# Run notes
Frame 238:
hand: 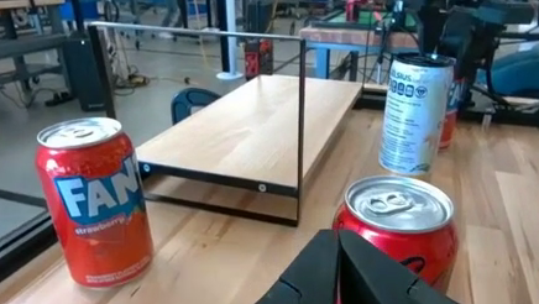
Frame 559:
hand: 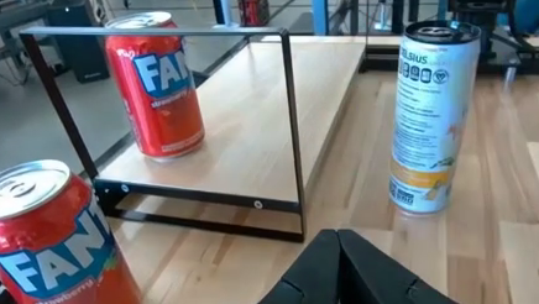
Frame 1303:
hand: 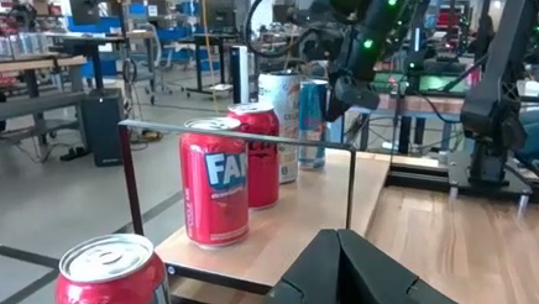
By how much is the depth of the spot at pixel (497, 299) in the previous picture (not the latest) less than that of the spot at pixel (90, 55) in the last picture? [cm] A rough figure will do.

381 cm

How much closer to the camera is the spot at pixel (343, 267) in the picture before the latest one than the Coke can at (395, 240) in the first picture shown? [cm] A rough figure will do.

9 cm

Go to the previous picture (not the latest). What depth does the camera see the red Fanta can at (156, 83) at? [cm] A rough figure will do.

35 cm

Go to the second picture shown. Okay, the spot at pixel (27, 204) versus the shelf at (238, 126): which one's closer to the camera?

The spot at pixel (27, 204)

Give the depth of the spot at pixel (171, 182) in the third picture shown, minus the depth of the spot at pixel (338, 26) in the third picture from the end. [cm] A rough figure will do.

127 cm

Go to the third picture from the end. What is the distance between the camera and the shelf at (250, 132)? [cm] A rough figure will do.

50 cm

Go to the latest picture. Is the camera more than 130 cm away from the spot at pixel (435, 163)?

No

